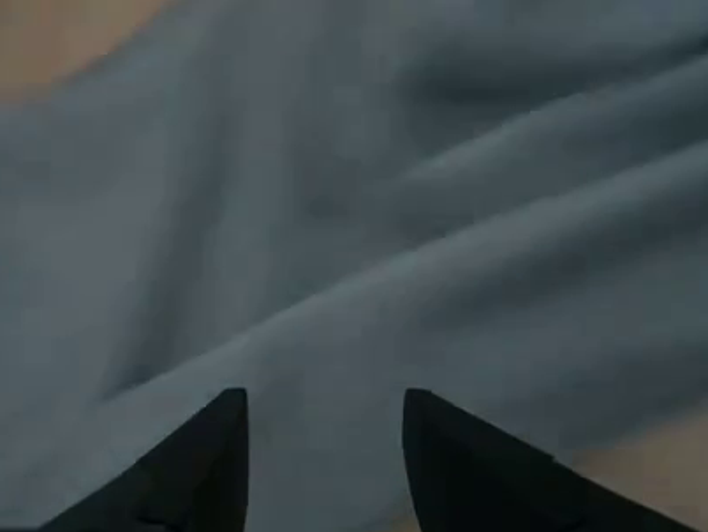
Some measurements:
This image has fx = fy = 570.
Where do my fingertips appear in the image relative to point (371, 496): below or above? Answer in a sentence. The fingertips appear above point (371, 496) in the image.
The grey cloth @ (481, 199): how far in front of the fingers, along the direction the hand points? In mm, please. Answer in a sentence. Only counting the approach direction, the grey cloth @ (481, 199) is forward of the fingertip plane by 63 mm.
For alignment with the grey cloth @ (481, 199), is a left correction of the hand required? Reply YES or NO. NO
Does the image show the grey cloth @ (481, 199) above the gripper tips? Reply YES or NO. YES.
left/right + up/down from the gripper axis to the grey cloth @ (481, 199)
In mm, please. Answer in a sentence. To line the gripper up with the grey cloth @ (481, 199) in its own frame, it should move 45 mm right and 33 mm up.
